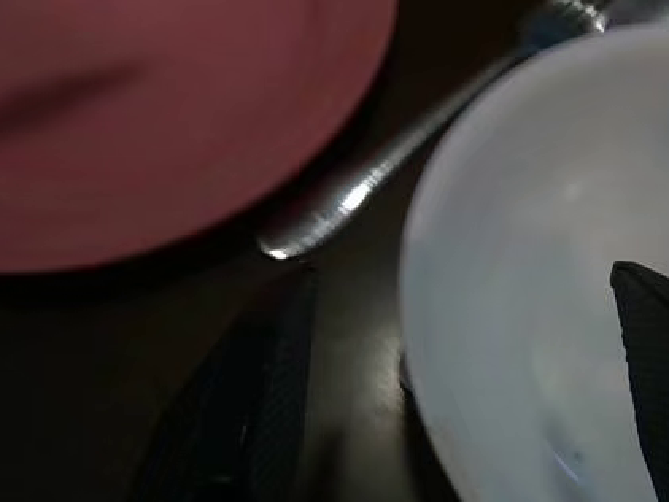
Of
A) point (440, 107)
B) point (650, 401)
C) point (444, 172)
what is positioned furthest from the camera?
point (440, 107)

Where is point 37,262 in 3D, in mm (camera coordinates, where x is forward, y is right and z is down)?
(165, -72, 3)

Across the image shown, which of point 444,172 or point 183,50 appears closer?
point 444,172

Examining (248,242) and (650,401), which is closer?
(650,401)

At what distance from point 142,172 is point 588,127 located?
0.125 meters

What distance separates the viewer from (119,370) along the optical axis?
0.172m

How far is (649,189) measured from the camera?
172 millimetres

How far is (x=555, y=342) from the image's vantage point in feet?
0.524

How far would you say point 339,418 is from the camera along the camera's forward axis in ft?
0.534

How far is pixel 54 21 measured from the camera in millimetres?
228

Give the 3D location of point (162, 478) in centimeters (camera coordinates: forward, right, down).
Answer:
(7.0, -1.7, 2.3)

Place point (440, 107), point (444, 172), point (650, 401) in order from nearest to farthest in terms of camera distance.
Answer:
point (650, 401) < point (444, 172) < point (440, 107)

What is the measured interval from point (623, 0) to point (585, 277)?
4.59 inches

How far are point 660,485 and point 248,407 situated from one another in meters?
0.059

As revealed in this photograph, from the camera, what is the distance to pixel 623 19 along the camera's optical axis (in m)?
0.212

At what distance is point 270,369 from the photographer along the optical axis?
3.15 inches

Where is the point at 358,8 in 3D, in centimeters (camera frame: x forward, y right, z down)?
(20.8, 0.8, -8.0)

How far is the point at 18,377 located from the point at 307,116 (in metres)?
0.101

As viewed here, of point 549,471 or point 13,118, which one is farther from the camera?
point 13,118

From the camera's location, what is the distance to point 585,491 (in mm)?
143

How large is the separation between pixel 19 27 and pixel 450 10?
5.86 inches

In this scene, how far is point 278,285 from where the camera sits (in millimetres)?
103

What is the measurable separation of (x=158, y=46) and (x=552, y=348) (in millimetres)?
164
